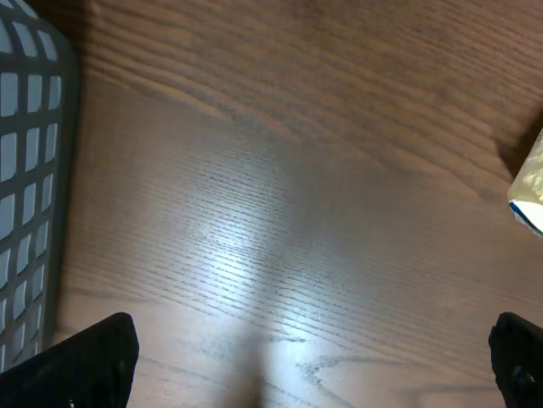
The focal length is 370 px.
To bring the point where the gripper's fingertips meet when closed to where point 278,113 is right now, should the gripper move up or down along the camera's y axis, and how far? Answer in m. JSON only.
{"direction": "up", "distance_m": 0.106}

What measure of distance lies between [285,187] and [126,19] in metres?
0.173

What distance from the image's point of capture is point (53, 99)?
10.00 inches

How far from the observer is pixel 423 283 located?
1.082 feet

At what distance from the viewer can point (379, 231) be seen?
1.042 ft

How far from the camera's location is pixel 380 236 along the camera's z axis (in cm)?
31.9

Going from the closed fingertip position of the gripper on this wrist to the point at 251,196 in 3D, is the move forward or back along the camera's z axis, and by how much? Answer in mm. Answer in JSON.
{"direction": "forward", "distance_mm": 222}

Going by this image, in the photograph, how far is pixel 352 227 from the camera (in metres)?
0.318

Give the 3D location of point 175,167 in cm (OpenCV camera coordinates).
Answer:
(-7.8, -3.0, 31.4)

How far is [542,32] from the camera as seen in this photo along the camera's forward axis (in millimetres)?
260

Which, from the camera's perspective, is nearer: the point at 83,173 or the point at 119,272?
the point at 83,173

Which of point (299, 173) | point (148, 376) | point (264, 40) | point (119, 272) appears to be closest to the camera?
point (264, 40)

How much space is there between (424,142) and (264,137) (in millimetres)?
132

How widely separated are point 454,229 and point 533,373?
26.5 cm

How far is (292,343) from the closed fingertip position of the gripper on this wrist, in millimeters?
282

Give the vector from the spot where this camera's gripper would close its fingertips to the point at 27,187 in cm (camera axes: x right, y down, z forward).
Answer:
(-16.2, -4.4, 15.3)

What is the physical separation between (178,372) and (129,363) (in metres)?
0.309

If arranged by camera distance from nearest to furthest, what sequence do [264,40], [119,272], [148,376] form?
1. [264,40]
2. [119,272]
3. [148,376]

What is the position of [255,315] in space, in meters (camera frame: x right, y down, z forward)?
(-0.015, 0.105, 0.351)

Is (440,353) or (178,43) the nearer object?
(178,43)

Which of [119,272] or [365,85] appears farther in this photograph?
[119,272]

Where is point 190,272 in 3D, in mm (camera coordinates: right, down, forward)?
(-72, 62, 342)

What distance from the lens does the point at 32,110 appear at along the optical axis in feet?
0.757

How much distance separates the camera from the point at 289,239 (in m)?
0.326

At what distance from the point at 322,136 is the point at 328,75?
1.87 inches

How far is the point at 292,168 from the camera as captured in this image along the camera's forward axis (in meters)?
0.307

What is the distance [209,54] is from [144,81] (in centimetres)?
5.5
